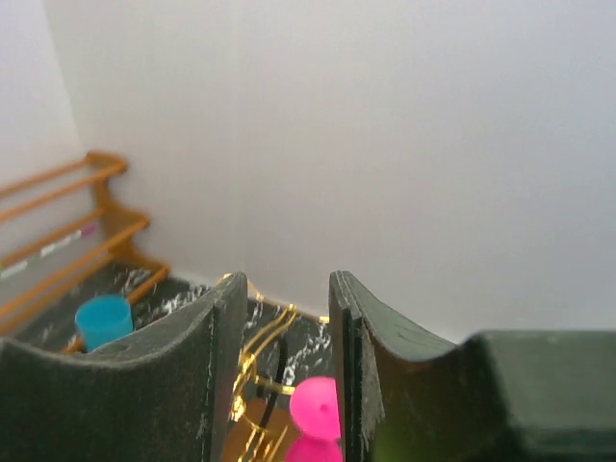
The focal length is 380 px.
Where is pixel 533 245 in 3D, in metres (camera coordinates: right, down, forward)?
(0.415, 0.021, 0.693)

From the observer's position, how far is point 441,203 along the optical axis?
70.2 centimetres

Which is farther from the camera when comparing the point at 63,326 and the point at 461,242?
the point at 63,326

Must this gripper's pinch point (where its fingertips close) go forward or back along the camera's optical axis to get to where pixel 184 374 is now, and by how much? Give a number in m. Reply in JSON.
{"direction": "back", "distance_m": 0.080}

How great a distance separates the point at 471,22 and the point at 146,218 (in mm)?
775

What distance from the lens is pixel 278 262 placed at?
34.47 inches

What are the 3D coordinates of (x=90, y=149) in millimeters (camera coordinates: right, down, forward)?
(-502, -196, 864)

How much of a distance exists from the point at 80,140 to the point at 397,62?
0.712 metres

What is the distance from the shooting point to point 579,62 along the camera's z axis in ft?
1.768

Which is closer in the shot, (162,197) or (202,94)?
(202,94)

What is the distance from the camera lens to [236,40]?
0.654 m

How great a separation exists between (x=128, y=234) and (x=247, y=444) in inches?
20.63

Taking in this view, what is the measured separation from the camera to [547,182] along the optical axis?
2.072ft

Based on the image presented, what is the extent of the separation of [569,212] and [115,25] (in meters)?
0.884

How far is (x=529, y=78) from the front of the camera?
565 mm

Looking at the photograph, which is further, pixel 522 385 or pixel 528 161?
pixel 528 161

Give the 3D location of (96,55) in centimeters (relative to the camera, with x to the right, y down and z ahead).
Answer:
(-41.8, -35.3, 73.8)

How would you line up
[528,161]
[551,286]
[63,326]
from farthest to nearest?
[63,326] → [551,286] → [528,161]

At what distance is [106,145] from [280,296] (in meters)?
0.529

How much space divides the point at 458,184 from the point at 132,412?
27.39 inches

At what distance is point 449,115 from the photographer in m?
0.621

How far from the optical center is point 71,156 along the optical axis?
0.847m

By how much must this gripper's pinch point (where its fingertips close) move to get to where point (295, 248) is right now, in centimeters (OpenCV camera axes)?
(-2.2, 1.5, 69.6)

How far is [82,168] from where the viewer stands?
2.767 feet

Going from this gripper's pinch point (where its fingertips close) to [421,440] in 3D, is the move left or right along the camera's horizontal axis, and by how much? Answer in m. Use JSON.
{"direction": "right", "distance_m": 0.023}

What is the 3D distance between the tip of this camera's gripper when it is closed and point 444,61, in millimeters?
565

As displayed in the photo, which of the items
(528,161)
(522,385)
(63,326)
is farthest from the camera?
(63,326)
